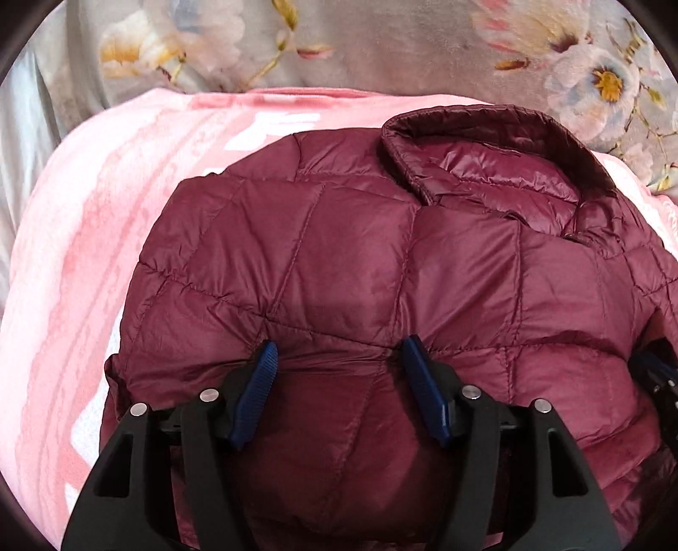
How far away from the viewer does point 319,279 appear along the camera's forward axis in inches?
5.13

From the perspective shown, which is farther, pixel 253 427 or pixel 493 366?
pixel 493 366

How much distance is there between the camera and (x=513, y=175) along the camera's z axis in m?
0.182

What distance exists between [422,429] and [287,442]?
0.167 feet

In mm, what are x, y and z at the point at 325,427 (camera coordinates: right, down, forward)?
(-5, 60, 89)

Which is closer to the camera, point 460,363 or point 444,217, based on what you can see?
point 460,363

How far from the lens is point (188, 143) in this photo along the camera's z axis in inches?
9.06

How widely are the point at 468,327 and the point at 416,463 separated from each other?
65 millimetres

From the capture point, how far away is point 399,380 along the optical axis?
0.328 ft

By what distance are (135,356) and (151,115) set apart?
32.6 cm

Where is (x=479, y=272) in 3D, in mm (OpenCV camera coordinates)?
(70, -1, 117)

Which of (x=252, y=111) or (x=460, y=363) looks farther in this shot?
(x=252, y=111)

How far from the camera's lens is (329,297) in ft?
0.409

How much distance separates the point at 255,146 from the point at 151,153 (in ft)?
0.401

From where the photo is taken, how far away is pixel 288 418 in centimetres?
9.1

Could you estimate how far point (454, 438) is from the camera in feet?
0.192

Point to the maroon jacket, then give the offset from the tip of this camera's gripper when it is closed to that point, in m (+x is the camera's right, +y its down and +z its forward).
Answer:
[360,276], offset (0.011, -0.034, -0.003)

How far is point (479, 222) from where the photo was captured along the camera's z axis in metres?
0.127
